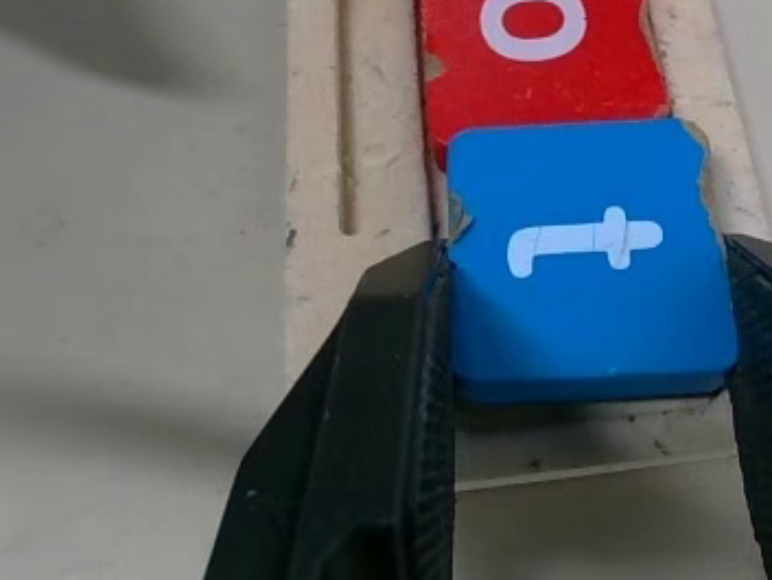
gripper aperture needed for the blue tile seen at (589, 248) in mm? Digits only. 28
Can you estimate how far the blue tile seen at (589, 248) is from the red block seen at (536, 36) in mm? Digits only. 35
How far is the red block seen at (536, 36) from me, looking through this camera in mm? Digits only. 114
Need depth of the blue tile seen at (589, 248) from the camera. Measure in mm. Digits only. 92
